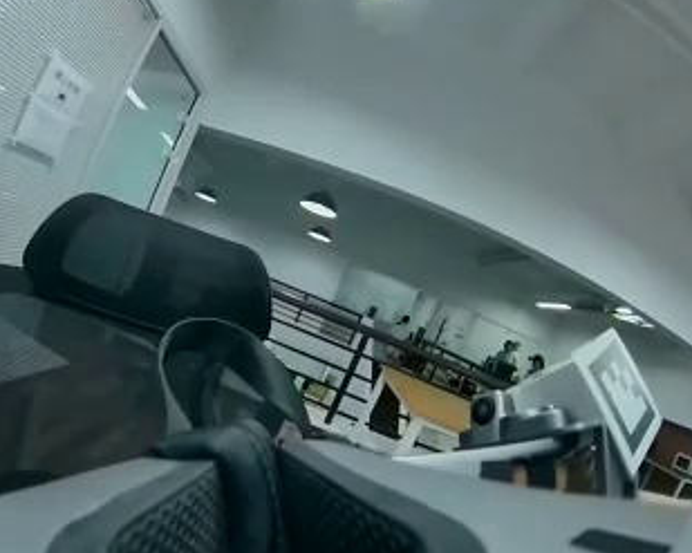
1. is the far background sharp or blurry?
a bit blurry
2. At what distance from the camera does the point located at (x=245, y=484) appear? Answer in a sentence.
That's 0.3 ft.
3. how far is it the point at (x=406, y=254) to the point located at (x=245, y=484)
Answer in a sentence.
That's roughly 15.4 ft.
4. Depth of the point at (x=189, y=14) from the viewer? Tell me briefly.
Roughly 5.9 ft from the viewpoint.
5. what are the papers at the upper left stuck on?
the wall beside the glass door
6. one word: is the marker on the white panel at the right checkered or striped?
checkered
